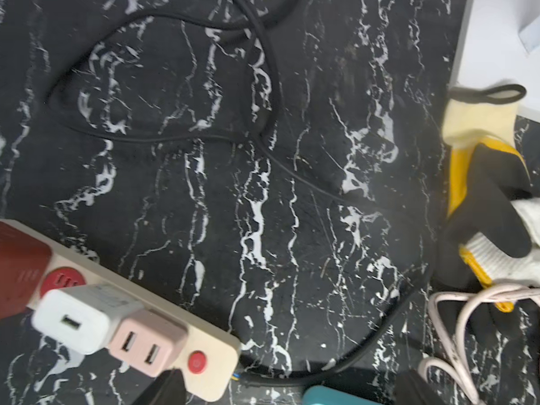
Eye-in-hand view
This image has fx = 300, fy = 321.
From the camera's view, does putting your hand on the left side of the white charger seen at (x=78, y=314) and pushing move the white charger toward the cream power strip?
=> yes
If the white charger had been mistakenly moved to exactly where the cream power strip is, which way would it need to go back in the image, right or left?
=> left
